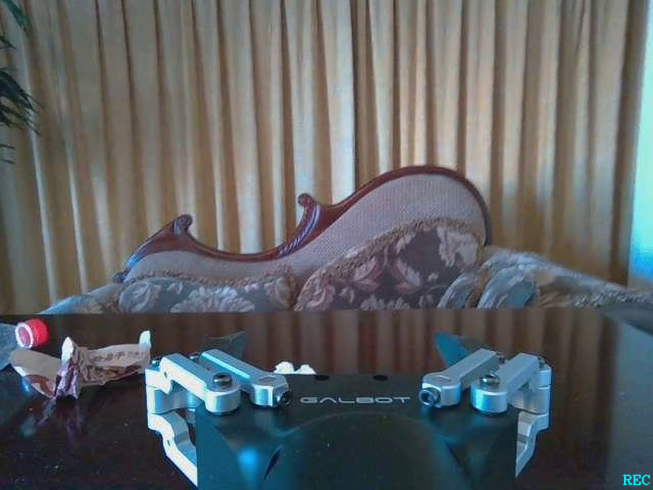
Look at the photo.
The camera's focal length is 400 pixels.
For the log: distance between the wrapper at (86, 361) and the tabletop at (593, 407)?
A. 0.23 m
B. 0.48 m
B. 0.48 m
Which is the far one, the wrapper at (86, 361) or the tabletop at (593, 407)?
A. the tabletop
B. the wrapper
B. the wrapper
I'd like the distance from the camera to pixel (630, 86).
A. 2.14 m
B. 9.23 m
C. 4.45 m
A. 2.14 m
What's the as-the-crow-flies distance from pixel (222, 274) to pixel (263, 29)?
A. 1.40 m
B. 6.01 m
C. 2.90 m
A. 1.40 m
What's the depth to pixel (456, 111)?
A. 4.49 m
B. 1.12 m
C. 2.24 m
C. 2.24 m
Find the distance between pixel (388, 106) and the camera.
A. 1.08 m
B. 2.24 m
B. 2.24 m
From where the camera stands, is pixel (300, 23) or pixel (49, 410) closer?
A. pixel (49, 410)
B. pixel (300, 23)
A. pixel (49, 410)
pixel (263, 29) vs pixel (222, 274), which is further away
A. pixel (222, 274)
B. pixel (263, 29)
B. pixel (263, 29)
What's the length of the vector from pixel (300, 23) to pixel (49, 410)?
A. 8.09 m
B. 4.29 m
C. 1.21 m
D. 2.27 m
D. 2.27 m
